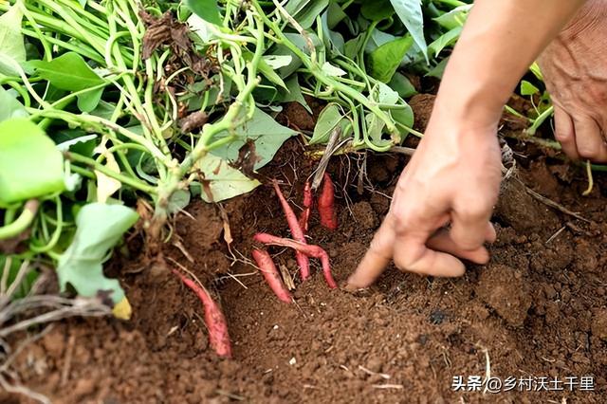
* **farther item, the green leaf at 94,249 vs the red sweet potato at 294,232:** red sweet potato
* **Distance (the red sweet potato at 294,232, the green leaf at 94,249) (centimetres):** 24.5
* **deeper object, pixel 426,75 vs pixel 0,165:** pixel 426,75
* **pixel 0,165 to pixel 426,75 dist (centimetres):** 54.8
* **lens-to-pixel 456,131 distance (centimetres):** 82.8
* **measured distance pixel 456,131 to pixel 266,254 (centimetres):** 25.1
